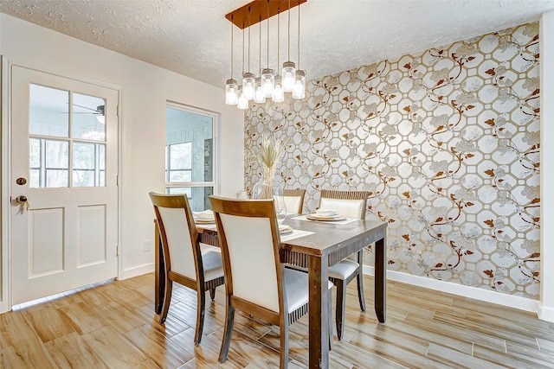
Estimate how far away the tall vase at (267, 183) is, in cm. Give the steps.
Endpoints: (271, 170), (271, 198)
True span ≈ 18.0 cm
Span in pixels = 198 - 170 = 28 px
Focal length ≈ 280 px
Depth = focal length × true span / span in pixels = 280 × 18.0 / 28 = 180.0 cm
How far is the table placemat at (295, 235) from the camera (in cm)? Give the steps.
Endpoints: (281, 242), (315, 232)
True span ≈ 20.0 cm
Span in pixels = √((315 - 281)² + (242 - 232)²) = 35 px
Depth = focal length × true span / span in pixels = 280 × 20.0 / 35 = 160.0 cm
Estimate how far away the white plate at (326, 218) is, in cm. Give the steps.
Endpoints: (306, 217), (346, 219)
True span ≈ 30.2 cm
Span in pixels = √((346 - 306)² + (219 - 217)²) = 40 px
Depth = focal length × true span / span in pixels = 280 × 30.2 / 40 = 211.4 cm
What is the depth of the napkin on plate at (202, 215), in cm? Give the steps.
Endpoints: (192, 215), (213, 215)
True span ≈ 15.2 cm
Span in pixels = 213 - 192 = 21 px
Depth = focal length × true span / span in pixels = 280 × 15.2 / 21 = 202.7 cm
